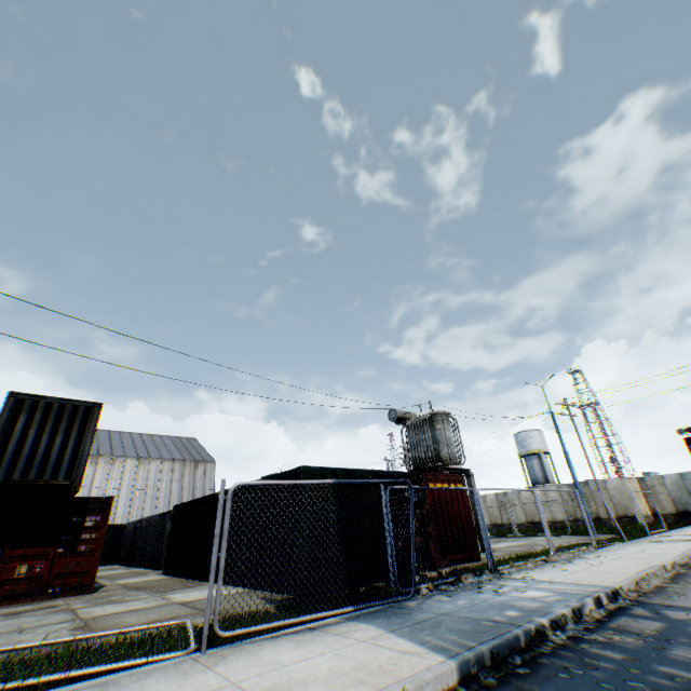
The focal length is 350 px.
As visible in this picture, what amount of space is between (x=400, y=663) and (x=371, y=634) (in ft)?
4.26

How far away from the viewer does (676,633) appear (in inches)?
188

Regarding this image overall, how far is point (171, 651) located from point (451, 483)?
431 inches

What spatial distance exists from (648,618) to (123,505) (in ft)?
163

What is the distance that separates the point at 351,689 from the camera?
3.33m

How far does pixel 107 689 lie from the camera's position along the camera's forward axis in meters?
3.74

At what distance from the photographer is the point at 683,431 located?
28.3 meters

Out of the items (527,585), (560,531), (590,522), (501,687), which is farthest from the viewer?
(560,531)

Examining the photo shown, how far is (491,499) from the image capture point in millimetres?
35375

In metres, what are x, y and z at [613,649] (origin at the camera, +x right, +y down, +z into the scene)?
(3.40, 3.85, 4.38)

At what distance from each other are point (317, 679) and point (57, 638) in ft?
16.6

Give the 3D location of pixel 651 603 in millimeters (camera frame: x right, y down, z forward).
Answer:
(5631, 4737, 6355)

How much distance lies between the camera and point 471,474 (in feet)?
57.1

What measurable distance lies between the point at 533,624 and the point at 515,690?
1721 mm

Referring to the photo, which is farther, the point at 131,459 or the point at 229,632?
the point at 131,459

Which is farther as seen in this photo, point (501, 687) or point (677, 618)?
point (677, 618)

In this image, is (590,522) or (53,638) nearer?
(53,638)

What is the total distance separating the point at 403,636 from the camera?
479 cm

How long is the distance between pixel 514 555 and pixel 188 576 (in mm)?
13186

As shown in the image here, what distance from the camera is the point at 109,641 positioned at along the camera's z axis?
18.9ft

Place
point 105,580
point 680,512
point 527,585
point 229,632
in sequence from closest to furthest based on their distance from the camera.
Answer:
point 229,632
point 527,585
point 105,580
point 680,512

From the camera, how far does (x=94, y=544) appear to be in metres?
12.2

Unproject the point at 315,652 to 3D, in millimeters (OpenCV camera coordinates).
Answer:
(-378, 3914, 4402)
